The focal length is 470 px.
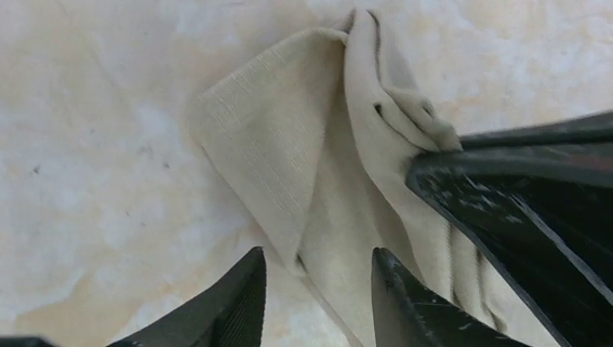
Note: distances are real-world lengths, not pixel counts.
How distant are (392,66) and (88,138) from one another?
13.0 cm

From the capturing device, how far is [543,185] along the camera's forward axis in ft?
0.378

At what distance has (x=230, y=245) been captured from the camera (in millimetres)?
192

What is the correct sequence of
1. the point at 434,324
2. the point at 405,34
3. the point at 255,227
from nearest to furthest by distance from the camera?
the point at 434,324 → the point at 255,227 → the point at 405,34

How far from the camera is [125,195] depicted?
0.177m

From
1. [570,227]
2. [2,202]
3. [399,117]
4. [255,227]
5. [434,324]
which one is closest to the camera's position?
[434,324]

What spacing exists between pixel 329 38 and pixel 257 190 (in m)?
0.066

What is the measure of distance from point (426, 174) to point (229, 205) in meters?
0.085

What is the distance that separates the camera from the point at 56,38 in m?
0.169

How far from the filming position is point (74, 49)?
0.562 ft

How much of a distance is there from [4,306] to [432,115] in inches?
6.24

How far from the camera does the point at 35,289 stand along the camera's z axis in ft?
0.546

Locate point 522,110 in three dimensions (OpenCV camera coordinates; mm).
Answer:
(115, -33, 247)

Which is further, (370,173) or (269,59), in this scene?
(269,59)

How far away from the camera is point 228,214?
0.627 feet

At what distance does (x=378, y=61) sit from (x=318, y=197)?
0.208 feet

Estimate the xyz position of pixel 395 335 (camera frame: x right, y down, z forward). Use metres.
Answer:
(0.018, 0.033, 0.094)

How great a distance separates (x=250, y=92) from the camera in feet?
0.607

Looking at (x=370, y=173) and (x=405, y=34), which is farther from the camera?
(x=405, y=34)

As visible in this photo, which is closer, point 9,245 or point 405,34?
point 9,245

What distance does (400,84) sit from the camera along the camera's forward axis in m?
0.214

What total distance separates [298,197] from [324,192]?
0.012m

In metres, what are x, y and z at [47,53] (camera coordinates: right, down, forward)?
(-0.091, -0.042, 0.168)
